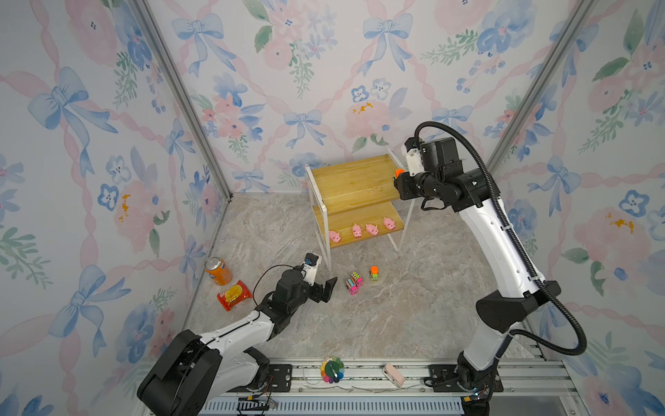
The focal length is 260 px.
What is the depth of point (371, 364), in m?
0.79
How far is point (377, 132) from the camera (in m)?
1.02
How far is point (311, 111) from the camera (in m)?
0.95
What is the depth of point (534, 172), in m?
0.90
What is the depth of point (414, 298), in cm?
91.2
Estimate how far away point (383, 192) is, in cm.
77.3
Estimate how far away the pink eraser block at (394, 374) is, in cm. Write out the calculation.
Real span ≈ 7.5 cm
Endpoints: (384, 365), (403, 384)
Apparent span = sqrt((403 - 384)^2 + (384 - 365)^2) = 27 px
Depth = focal length * real span / apparent span = 260 * 7.5 / 27 = 72.2 cm
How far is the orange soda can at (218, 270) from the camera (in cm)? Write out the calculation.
Real span ≈ 11.6 cm
Endpoints: (207, 258), (230, 281)
Apparent span = sqrt((230 - 207)^2 + (281 - 258)^2) = 33 px
Depth = focal length * real span / apparent span = 260 * 11.6 / 33 = 91.4 cm
